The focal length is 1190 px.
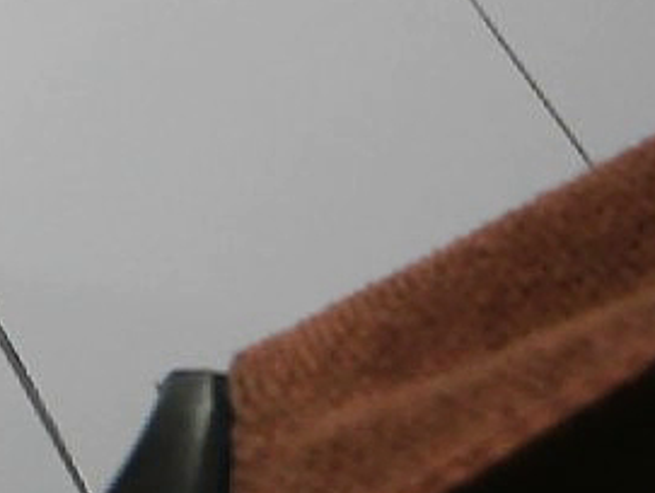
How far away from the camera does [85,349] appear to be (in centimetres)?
72.1

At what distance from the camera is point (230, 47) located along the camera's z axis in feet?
2.55

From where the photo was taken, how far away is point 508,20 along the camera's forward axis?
0.82 m

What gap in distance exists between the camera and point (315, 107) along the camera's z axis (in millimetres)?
778

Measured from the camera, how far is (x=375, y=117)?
2.566 feet

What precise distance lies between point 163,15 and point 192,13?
19 mm

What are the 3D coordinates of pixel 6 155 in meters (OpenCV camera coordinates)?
(-0.203, -0.057, 0.739)

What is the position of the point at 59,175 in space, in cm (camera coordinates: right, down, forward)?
(-16.9, -4.5, 74.1)

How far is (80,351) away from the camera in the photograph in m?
0.72

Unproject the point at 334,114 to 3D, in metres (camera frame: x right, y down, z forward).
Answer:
(0.005, -0.086, 0.778)

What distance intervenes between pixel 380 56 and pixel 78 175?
0.22m

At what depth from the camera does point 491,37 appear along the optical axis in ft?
2.65

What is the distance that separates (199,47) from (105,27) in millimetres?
63

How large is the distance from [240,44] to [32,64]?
137 millimetres

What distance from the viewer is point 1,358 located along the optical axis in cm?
70.9

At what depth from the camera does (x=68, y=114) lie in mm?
751
